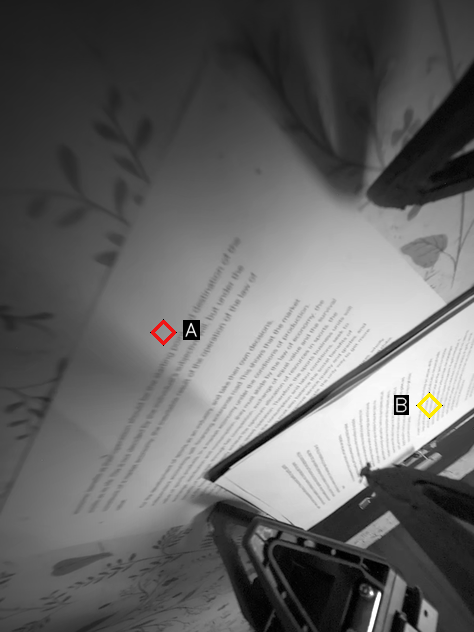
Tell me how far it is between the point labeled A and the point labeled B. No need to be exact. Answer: 27 cm
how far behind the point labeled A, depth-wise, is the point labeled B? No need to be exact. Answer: Roughly 16 cm.
